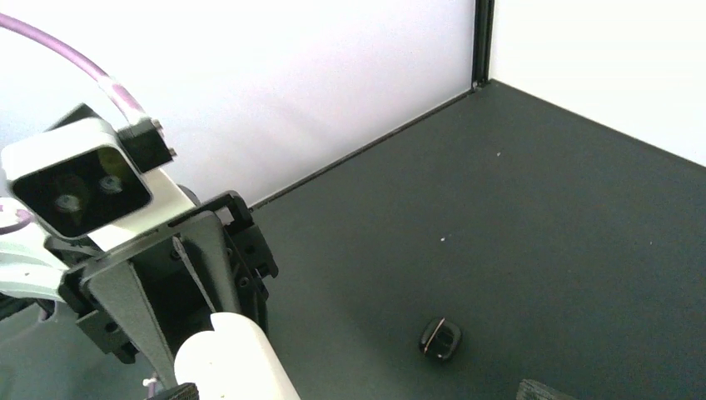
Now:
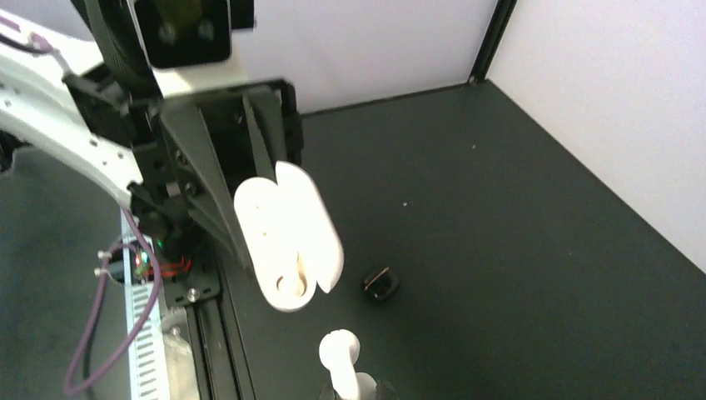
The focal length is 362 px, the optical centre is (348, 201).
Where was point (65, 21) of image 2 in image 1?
hidden
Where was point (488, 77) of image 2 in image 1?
[491, 77]
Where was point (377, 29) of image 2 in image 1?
[362, 69]
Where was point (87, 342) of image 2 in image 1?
out of view
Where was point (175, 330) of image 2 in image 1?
out of view
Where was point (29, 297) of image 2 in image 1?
out of view
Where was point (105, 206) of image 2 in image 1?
hidden
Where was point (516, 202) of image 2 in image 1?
[566, 201]
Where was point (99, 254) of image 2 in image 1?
[144, 382]
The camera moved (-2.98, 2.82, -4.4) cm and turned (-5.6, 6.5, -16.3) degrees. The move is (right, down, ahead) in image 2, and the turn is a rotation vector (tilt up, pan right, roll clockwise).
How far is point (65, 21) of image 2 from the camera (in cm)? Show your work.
Same point in image 1: hidden, so can't triangulate
Estimated depth ≈ 53.1 cm
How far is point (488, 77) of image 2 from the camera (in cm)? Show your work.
Same point in image 1: (491, 77)
Lens distortion: small
With the camera's turn undone = (491, 77) rotated by (5.6, -6.5, 16.3) degrees = (483, 82)
Disparity in x = 483 - 488 = -5 px, too small to triangulate
Estimated depth ≈ 94.5 cm
